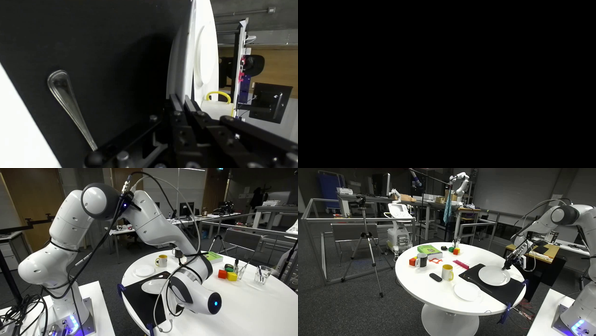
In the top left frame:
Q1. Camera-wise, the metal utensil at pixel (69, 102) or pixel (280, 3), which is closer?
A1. the metal utensil at pixel (69, 102)

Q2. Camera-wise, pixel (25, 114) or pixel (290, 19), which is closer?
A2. pixel (25, 114)

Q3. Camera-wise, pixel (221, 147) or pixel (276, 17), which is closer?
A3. pixel (221, 147)

